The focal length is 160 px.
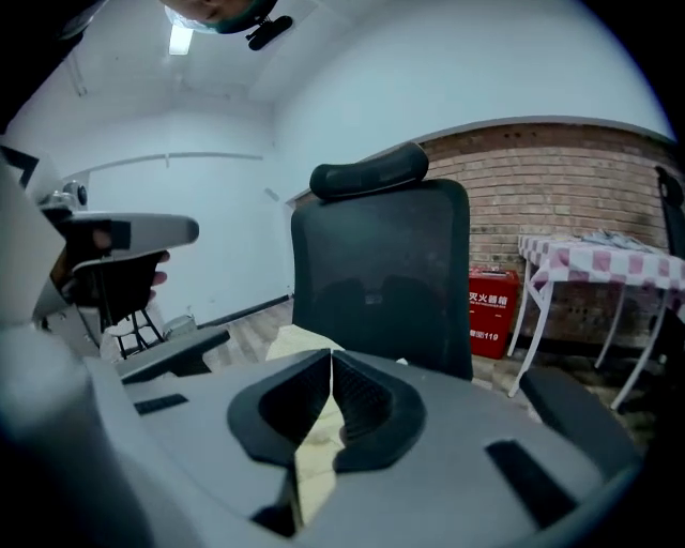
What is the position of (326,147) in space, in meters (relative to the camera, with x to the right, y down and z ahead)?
(-0.069, -1.154, 1.250)

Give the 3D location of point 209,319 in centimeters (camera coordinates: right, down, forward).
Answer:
(-143.5, 52.1, 154.9)

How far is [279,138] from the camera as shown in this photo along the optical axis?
1.663 meters

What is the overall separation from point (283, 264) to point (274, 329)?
937 millimetres

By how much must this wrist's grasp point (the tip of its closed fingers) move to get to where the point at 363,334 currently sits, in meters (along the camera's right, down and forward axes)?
(0.075, 0.090, 0.260)

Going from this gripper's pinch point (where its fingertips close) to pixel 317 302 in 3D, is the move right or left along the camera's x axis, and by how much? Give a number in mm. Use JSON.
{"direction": "left", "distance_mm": 38}

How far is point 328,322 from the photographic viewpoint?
40.0 cm

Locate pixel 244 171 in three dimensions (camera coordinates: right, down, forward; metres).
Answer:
(-1.092, -1.243, 1.625)

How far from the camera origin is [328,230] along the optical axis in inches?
17.59

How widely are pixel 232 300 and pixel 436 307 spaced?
203.0 centimetres

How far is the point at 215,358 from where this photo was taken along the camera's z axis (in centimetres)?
110.0

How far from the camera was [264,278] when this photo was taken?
1.991 meters

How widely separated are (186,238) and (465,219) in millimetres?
488

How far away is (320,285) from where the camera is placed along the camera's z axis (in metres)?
0.422

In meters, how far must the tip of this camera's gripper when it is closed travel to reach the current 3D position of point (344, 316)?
0.288

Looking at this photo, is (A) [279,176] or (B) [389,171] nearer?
(B) [389,171]

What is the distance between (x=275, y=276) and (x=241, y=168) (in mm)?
1440

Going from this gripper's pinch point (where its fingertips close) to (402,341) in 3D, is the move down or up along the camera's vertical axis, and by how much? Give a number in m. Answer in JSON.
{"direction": "down", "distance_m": 0.098}

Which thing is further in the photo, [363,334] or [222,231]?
[222,231]

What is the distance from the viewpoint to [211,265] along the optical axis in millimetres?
1538

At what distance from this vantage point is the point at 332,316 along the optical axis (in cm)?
39.8

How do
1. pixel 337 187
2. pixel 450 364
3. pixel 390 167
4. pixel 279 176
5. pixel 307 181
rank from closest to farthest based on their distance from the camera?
1. pixel 450 364
2. pixel 390 167
3. pixel 337 187
4. pixel 307 181
5. pixel 279 176

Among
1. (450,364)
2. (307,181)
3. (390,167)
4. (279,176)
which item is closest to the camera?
(450,364)

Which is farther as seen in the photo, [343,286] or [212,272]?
[212,272]

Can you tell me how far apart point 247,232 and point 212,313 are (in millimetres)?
1029

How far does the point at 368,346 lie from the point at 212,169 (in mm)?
2229

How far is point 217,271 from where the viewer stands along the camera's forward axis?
1.591 meters
